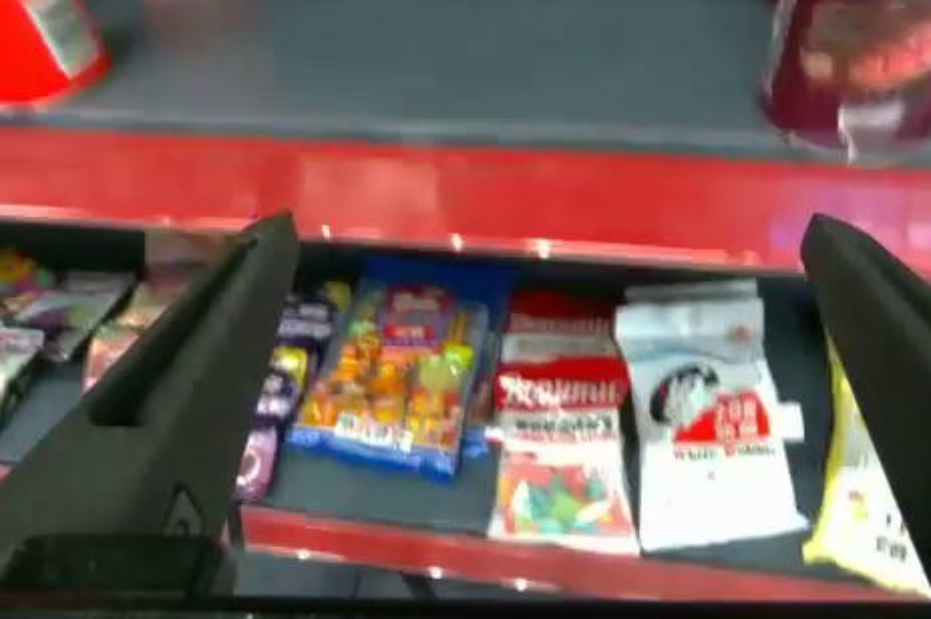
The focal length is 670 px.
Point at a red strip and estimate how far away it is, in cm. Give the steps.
Pixel: (521, 195)
Edge pixels: (529, 253), (535, 151)
Size in the image = √((535 − 529)² + (253 − 151)²) = 102 px
Real size ≈ 4.0 cm
Distance = focal length × real size ÷ size in the image = 670 × 4.0 ÷ 102 = 26.3 cm
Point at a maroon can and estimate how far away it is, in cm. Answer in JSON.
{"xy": [881, 17], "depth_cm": 20.4}
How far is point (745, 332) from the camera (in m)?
0.63
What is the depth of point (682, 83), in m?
0.28
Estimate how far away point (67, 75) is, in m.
0.30
